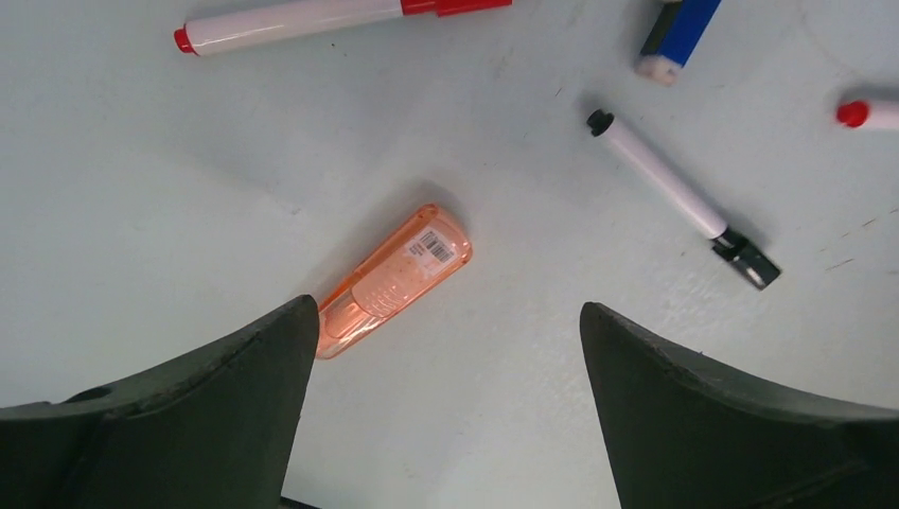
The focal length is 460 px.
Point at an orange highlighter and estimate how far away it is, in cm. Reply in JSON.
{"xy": [422, 253], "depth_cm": 17.0}
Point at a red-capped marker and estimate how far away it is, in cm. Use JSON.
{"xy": [219, 34], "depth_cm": 14.0}
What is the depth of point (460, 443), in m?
0.233
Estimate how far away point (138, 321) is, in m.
0.191
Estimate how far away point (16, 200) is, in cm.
16.6
